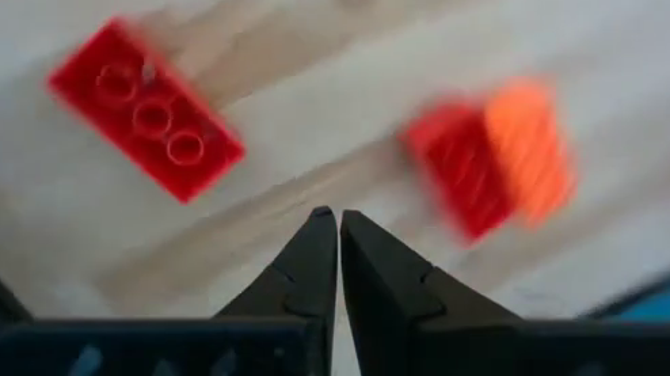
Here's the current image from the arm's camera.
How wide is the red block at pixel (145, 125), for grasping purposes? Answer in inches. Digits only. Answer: 1.2
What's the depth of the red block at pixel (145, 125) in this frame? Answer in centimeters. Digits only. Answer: 15.4
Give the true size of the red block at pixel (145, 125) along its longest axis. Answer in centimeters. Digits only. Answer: 6.6
